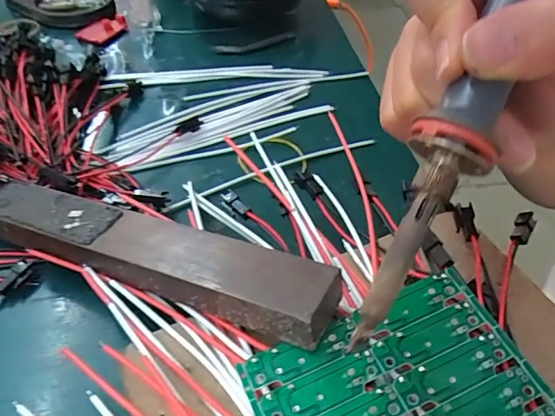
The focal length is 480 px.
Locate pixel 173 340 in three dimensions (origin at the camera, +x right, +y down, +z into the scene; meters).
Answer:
(-0.041, 0.052, 0.191)

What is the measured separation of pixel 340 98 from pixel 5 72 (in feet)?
0.719

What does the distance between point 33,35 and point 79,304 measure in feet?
0.940

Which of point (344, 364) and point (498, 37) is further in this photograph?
point (344, 364)

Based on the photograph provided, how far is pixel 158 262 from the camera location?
193 millimetres

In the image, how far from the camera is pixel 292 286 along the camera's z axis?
6.84 inches

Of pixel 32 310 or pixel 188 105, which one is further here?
pixel 188 105

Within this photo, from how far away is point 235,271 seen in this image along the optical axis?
0.183 m

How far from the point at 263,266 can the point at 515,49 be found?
11.0cm

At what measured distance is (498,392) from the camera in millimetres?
158

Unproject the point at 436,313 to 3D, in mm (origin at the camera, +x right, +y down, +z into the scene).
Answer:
(59, 39, 178)

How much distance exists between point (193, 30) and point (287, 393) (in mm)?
322

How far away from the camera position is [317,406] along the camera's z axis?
0.159m

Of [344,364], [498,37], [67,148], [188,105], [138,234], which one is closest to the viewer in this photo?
[498,37]

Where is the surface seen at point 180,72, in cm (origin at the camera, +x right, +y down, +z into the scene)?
(-7.2, -10.0, 35.8)

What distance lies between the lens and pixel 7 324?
219 millimetres

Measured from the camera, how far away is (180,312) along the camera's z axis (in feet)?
0.647

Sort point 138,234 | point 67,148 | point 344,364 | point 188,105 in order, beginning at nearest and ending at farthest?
point 344,364 → point 138,234 → point 67,148 → point 188,105

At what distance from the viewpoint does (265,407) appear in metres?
0.160

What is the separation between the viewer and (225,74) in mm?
360

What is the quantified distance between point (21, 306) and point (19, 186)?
64mm

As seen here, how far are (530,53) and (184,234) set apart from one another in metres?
0.142

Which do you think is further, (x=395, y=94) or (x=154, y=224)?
(x=154, y=224)
